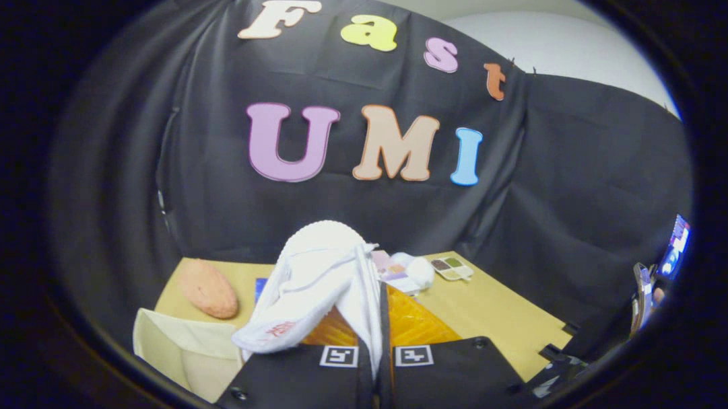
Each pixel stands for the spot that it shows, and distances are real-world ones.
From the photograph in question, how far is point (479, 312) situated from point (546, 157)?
105.1 cm

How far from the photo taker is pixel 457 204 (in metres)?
1.015

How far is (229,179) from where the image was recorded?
682 mm

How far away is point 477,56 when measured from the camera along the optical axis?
2.709 feet

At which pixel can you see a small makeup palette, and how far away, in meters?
(452, 268), 0.783 meters

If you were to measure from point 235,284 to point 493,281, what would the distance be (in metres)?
0.926

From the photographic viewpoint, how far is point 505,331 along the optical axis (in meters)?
0.427

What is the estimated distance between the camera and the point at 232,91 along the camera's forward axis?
0.583 meters

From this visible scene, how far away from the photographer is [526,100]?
0.976 meters

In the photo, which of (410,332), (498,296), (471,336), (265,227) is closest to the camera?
(410,332)

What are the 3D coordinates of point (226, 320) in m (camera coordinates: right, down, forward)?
(-0.343, 0.327, 0.391)

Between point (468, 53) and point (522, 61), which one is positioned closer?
point (468, 53)

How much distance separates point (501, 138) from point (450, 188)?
0.480m

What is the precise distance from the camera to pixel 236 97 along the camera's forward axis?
599mm

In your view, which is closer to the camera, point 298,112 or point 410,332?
point 410,332

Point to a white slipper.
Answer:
(317,281)

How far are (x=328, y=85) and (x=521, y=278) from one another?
1455 mm

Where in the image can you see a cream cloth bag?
[176,348]

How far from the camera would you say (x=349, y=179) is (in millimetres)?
826

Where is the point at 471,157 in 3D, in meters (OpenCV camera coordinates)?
(0.526, -0.263, 0.972)
